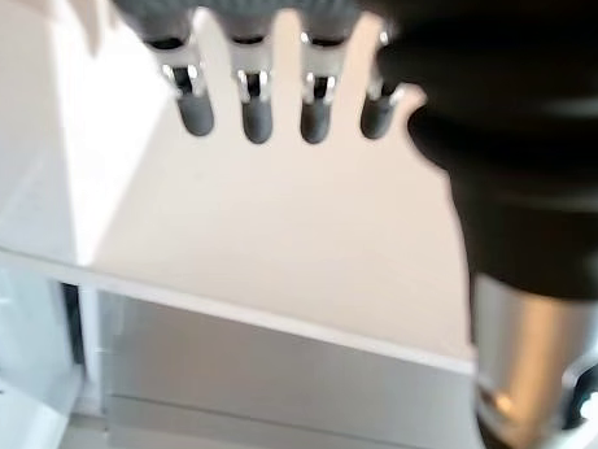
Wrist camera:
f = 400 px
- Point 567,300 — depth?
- The camera is 0.068 meters from point 567,300.
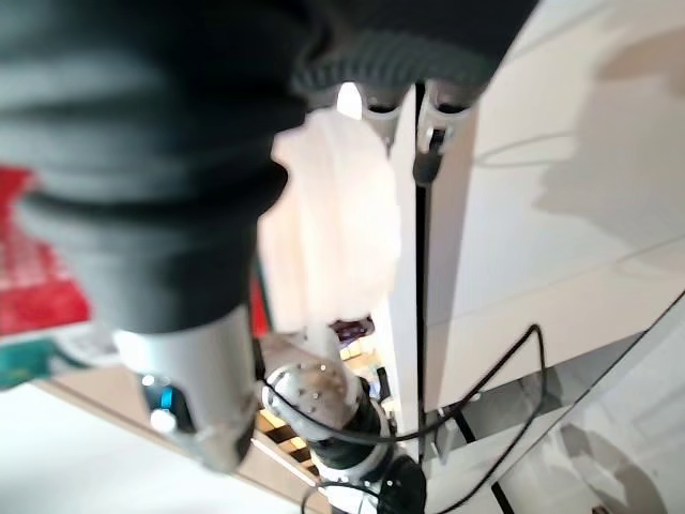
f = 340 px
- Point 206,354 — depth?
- The camera is 0.074 meters from point 206,354.
